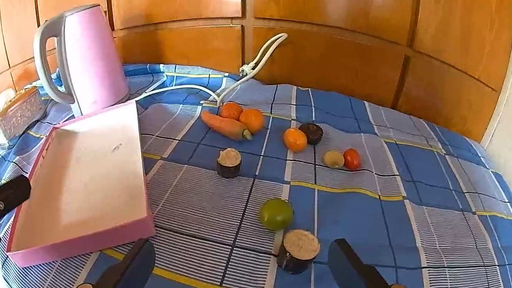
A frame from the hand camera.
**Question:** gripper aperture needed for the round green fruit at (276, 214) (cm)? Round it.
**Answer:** About 3 cm.

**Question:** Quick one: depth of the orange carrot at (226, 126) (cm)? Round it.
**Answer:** The orange carrot at (226, 126) sits about 35 cm away.

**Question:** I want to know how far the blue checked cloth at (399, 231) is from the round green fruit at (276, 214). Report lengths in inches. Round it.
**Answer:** About 6 in, straight-line.

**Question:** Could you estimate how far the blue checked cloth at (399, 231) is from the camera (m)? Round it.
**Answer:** That's 0.23 m.

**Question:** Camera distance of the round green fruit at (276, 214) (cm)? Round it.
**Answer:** Depth: 23 cm.

